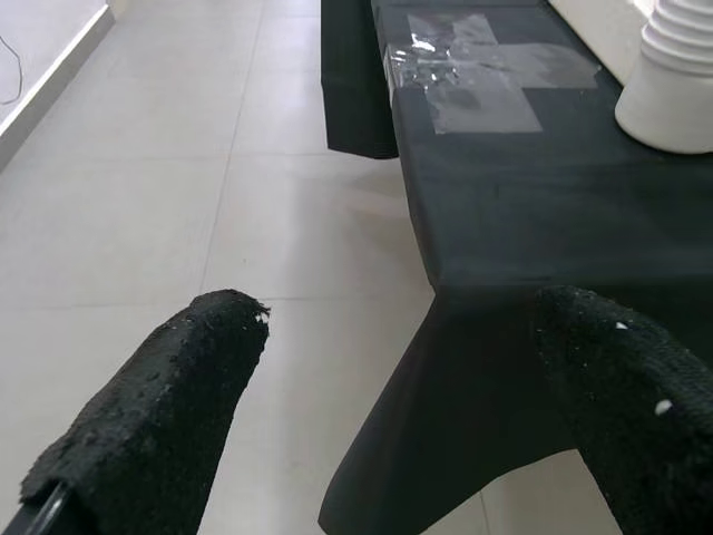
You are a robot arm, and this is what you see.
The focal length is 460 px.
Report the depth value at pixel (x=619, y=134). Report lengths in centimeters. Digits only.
22.4

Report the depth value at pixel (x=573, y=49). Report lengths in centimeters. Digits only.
28.5

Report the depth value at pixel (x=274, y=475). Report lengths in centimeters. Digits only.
83.5

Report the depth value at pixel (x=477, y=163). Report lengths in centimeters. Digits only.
21.3

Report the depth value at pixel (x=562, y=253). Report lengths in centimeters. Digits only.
17.5

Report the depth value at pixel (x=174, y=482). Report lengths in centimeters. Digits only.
6.4

